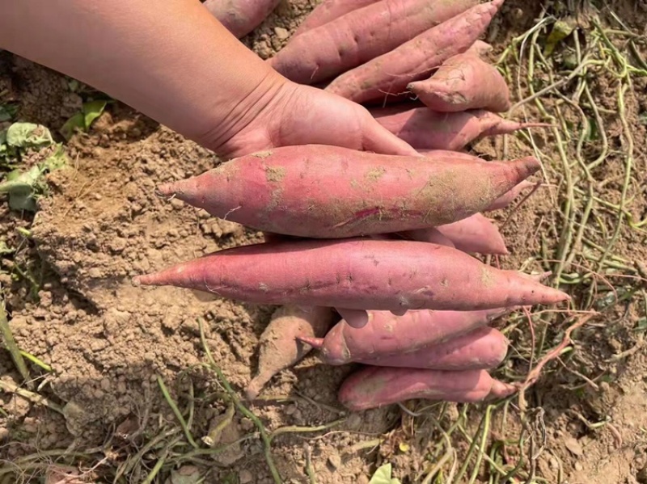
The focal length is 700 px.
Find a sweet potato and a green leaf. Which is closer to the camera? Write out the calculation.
Sweet potato: pixel (357, 277), depth ≈ 48.8 cm
Green leaf: pixel (28, 136), depth ≈ 61.5 cm
Depths: 48.8 < 61.5
Answer: sweet potato
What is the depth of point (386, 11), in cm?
59.4
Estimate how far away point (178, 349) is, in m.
0.581
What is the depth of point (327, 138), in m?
0.512
